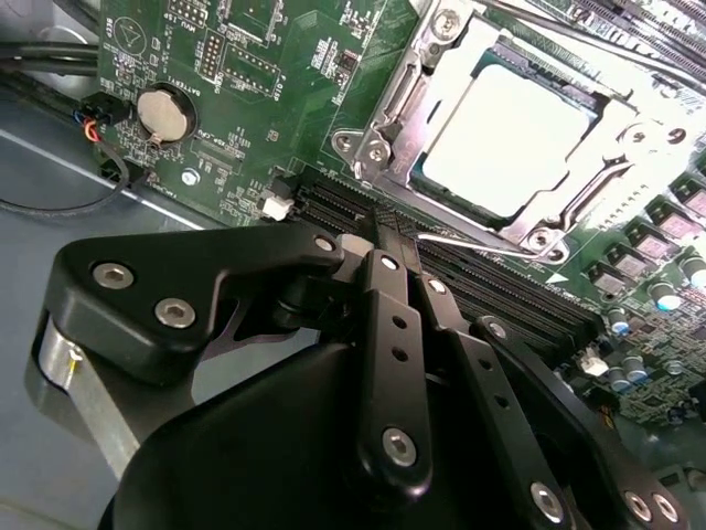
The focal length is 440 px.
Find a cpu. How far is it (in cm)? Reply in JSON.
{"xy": [510, 138], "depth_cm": 14.2}
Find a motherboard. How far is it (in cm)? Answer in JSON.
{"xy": [220, 99], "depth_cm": 16.2}
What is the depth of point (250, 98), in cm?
16.0
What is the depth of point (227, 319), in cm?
9.6
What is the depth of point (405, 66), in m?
0.138
